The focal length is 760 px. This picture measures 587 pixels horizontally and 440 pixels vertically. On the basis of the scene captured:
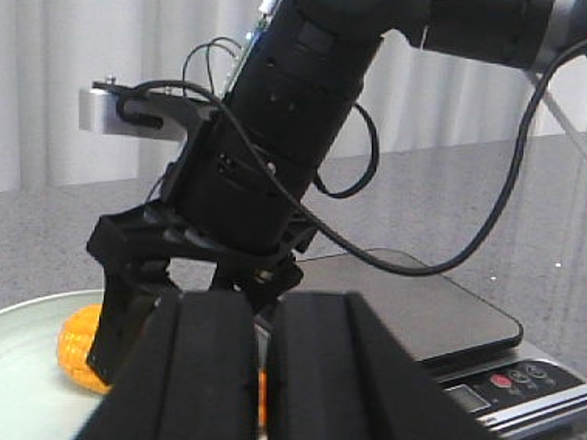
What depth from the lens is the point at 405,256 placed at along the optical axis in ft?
2.124

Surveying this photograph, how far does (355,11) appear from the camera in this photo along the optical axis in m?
0.335

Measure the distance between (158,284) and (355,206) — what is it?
0.436m

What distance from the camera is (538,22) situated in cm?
35.2

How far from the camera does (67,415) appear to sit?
41.2 centimetres

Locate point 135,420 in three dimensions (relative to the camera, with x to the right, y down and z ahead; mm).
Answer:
(-17, 21, 82)

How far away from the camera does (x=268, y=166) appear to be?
0.365 metres

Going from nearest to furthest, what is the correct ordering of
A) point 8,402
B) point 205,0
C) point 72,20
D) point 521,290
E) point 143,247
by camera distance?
1. point 143,247
2. point 8,402
3. point 521,290
4. point 72,20
5. point 205,0

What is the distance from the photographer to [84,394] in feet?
1.414

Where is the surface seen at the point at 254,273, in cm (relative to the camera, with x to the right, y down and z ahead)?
(-2.0, 2.7, 39.3)

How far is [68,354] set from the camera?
1.380 feet

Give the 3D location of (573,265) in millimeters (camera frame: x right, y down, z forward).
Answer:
(244, 39, 681)

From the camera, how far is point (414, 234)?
0.726 metres

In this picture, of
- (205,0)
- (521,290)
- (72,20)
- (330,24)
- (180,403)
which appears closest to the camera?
(180,403)

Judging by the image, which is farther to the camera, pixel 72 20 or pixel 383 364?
pixel 72 20

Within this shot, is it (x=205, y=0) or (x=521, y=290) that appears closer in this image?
(x=521, y=290)

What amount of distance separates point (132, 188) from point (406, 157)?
14.75 inches

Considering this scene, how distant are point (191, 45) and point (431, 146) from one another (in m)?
0.383

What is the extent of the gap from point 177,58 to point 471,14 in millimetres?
510

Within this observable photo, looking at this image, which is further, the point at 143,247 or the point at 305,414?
the point at 143,247

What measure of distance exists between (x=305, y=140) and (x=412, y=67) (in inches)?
23.96

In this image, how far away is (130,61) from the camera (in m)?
0.764
